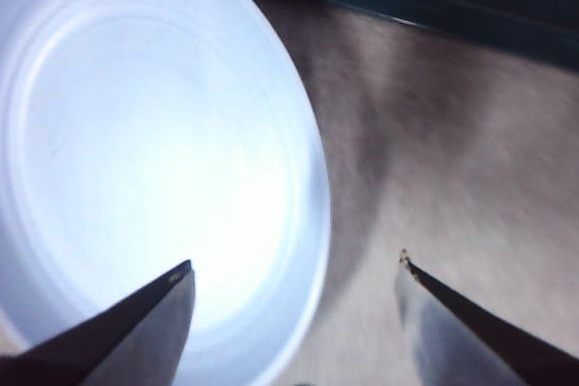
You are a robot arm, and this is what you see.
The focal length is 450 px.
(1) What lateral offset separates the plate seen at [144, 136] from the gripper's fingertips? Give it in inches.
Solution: 2.7 inches left
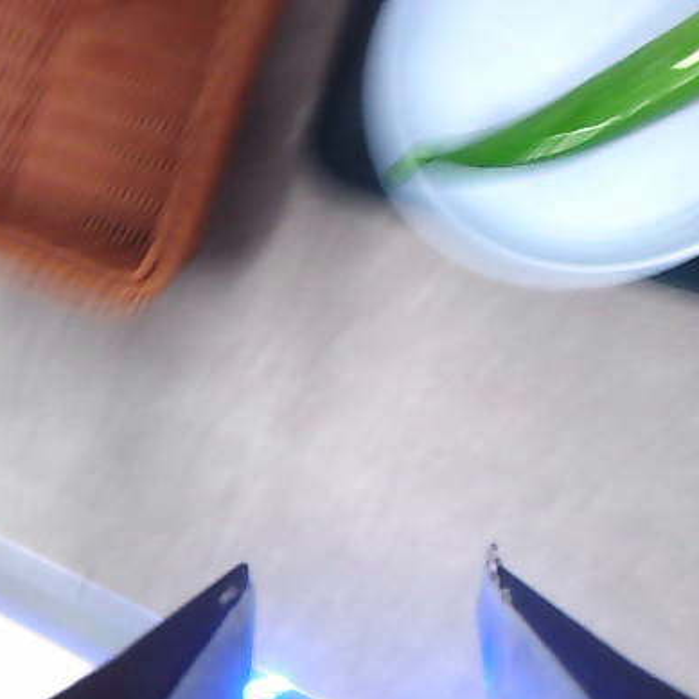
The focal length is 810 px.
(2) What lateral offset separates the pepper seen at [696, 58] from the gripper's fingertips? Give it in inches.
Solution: 5.2 inches right
